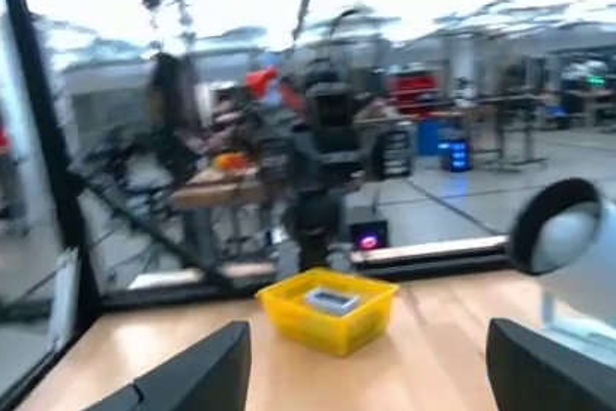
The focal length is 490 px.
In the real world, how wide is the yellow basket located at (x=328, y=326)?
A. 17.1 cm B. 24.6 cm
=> A
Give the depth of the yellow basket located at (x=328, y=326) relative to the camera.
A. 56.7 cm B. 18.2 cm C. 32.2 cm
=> A
